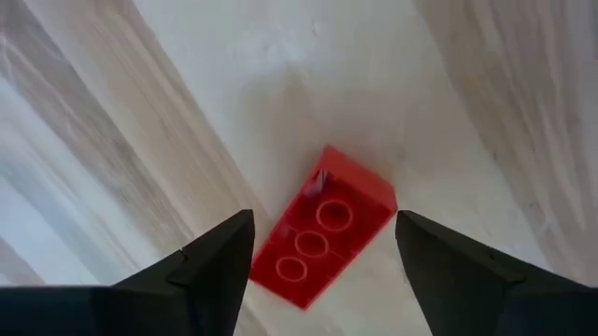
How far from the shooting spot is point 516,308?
5.5 cm

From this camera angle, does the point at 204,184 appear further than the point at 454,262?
Yes

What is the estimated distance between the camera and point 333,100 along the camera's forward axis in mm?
115

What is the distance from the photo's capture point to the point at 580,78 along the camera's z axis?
0.316 ft

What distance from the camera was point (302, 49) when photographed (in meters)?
0.11

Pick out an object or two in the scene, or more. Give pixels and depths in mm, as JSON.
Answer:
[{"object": "small red three-stud plastic brick", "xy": [322, 239], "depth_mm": 111}]

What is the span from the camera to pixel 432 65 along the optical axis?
103mm

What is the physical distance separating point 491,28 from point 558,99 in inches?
1.31

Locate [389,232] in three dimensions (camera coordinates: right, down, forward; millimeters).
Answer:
(39, 27, 133)

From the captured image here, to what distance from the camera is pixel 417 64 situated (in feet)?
0.34

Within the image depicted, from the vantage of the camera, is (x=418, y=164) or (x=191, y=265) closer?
(x=191, y=265)

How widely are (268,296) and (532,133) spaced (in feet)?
0.47

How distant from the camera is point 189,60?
12.0cm

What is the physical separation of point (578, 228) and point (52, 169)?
0.24 meters

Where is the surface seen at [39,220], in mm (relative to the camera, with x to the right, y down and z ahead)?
(-155, 29, 177)

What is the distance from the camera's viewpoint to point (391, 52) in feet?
0.34

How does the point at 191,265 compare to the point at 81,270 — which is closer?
the point at 191,265

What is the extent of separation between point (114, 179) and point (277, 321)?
11.7 centimetres
